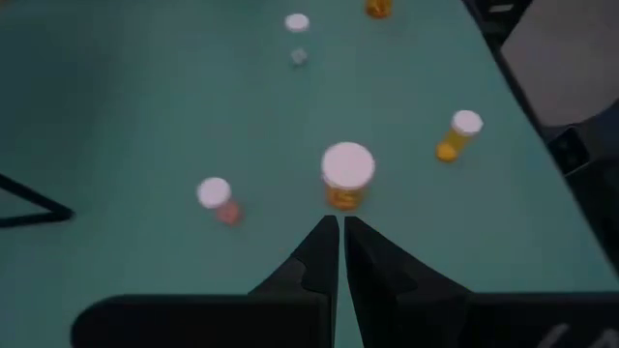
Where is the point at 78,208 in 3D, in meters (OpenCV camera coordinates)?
(-0.247, 0.033, 0.329)

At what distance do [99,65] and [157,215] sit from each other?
0.25 m

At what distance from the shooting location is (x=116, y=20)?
46.2 cm

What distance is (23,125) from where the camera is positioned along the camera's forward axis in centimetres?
38.0

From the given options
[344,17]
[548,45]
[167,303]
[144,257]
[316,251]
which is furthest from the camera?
[548,45]

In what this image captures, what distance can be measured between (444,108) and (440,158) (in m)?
0.07

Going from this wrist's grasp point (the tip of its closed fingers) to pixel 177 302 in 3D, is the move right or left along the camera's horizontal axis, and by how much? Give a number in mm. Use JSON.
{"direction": "left", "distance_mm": 25}

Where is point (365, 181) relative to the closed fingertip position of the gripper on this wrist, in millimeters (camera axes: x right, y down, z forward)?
(35, -15, 157)

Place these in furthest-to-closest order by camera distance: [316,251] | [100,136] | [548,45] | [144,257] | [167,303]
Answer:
[548,45]
[100,136]
[144,257]
[316,251]
[167,303]

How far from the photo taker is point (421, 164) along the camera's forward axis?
1.143 ft

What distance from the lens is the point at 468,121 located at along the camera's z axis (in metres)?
0.30

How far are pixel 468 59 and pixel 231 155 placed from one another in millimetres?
337

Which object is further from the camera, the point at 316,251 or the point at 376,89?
the point at 376,89

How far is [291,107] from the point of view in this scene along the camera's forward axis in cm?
38.6

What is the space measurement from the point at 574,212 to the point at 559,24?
5.714 ft

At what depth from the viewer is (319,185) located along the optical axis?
33.9 centimetres

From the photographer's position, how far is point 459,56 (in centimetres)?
42.1

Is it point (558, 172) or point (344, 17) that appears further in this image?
point (344, 17)

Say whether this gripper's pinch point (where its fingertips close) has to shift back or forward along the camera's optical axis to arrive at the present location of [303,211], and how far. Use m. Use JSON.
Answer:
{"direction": "forward", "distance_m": 0.216}

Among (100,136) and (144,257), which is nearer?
(144,257)

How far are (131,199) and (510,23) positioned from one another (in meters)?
0.79

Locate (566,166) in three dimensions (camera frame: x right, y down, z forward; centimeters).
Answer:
(26.7, -1.1, 32.5)

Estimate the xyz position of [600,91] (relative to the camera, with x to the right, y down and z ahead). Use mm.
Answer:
(1236, -367, 1330)

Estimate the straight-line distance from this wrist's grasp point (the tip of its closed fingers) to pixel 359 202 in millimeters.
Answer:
215

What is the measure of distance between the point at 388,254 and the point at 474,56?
17.30 inches

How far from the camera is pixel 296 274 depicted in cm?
6.6

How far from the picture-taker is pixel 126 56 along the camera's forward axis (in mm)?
429
